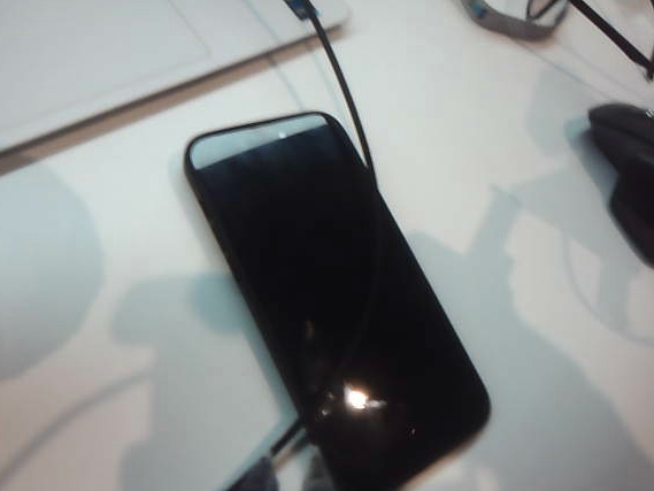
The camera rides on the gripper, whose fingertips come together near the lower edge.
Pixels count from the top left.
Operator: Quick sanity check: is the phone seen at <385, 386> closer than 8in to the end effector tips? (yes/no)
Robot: Yes.
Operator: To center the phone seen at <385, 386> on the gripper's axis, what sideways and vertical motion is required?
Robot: Right by 1.0in / down by 2.7in.
